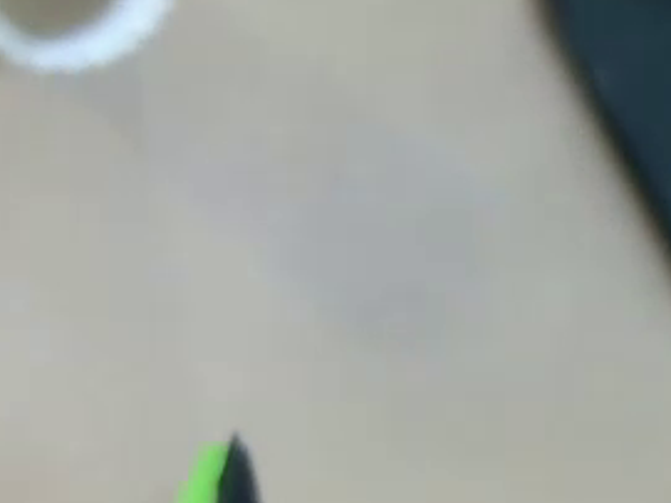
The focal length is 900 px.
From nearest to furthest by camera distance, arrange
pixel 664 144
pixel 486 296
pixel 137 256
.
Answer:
pixel 137 256 → pixel 486 296 → pixel 664 144

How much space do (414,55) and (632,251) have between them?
156mm

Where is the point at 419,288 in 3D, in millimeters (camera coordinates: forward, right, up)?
(412, 38, -17)

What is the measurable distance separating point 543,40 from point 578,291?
0.430ft

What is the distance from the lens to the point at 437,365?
41.1 cm

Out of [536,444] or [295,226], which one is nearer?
[295,226]

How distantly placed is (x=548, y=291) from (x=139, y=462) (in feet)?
0.69

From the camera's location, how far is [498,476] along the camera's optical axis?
0.42 meters

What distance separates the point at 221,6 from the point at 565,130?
0.612ft

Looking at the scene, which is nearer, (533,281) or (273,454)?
(273,454)

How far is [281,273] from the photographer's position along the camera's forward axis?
1.276ft

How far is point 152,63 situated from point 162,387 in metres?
0.14

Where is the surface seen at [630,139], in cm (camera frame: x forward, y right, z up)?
(45.4, 15.4, 5.7)

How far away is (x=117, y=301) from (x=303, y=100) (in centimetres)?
12.2

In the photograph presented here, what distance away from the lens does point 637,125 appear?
0.47 meters

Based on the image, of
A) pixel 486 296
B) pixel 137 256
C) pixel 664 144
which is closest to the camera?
pixel 137 256

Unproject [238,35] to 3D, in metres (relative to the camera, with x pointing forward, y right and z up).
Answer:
(0.393, -0.044, 0.095)

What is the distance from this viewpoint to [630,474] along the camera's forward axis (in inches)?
17.46

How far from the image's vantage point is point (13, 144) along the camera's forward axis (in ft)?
1.16

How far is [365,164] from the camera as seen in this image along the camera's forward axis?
0.41m

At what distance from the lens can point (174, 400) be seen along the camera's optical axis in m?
0.37

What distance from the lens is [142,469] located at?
0.36 metres
